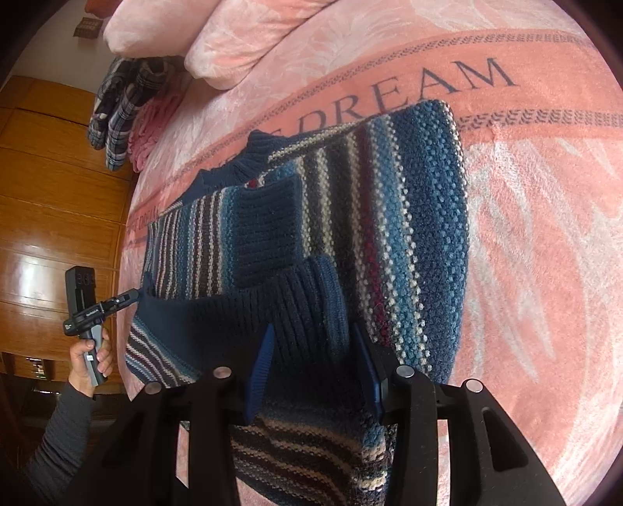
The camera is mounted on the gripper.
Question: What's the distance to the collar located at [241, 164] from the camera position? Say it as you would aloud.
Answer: nine inches

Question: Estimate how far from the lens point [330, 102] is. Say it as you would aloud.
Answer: seven inches

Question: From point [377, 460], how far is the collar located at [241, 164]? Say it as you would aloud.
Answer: eleven inches

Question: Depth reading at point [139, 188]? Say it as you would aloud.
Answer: twenty-six inches

